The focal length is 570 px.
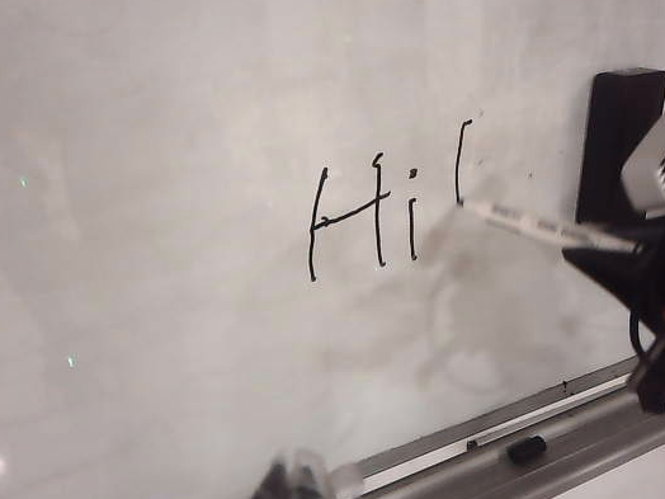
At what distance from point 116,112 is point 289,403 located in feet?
0.764

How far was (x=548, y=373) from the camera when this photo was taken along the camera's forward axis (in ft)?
1.743

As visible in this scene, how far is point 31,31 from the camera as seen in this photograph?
27.6 cm

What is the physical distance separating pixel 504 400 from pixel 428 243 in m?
0.193

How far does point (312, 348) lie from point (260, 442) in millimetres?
81

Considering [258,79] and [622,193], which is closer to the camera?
[258,79]

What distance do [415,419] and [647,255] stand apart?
0.808 ft

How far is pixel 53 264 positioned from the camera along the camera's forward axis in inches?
12.61

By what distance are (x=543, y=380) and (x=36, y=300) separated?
1.396ft

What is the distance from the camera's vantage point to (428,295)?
1.435ft

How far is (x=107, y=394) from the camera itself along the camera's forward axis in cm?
36.1

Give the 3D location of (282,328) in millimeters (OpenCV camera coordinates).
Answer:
(-34, 54, 395)

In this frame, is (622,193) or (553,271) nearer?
(622,193)

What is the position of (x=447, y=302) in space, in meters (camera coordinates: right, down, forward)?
(0.090, 0.042, 0.448)

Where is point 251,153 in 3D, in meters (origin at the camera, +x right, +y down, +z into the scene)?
(-0.048, -0.057, 0.343)

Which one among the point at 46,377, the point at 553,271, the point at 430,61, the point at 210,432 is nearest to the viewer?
the point at 46,377

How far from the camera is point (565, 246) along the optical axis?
0.350m

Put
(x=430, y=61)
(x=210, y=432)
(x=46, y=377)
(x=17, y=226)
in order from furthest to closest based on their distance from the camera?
(x=210, y=432)
(x=430, y=61)
(x=46, y=377)
(x=17, y=226)

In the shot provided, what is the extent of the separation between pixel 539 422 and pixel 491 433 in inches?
2.15

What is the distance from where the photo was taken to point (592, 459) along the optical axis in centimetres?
50.4

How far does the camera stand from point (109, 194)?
318 millimetres

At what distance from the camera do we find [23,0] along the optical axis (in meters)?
0.270

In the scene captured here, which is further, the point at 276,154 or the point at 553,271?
the point at 553,271
